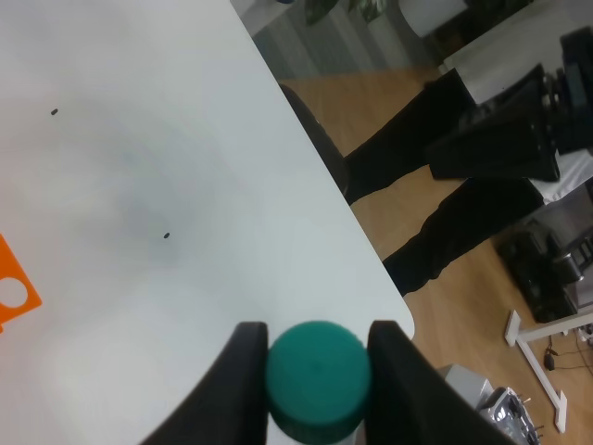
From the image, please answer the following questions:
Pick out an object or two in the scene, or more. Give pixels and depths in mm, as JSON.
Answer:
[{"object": "rack", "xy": [14, 290], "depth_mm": 288}]

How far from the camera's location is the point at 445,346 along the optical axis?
2313 mm

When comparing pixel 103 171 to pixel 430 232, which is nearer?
pixel 103 171

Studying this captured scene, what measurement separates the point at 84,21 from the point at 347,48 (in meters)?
2.645

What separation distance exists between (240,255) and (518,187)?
93.3cm

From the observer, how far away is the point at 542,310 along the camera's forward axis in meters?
3.447

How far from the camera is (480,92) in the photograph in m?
1.186

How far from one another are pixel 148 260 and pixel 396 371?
36.2 centimetres

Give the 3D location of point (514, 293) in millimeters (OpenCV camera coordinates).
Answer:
(1240, 392, 3296)

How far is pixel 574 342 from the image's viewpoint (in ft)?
12.001

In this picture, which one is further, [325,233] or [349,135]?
[349,135]

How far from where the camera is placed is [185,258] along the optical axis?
46.0cm

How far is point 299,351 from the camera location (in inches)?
4.23

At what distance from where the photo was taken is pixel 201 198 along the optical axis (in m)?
0.506

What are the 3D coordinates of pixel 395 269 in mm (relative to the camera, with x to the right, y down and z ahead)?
(263, 122, 1582)

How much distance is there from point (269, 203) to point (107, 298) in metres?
0.232

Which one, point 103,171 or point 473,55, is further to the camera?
point 473,55

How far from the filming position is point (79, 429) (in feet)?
1.101
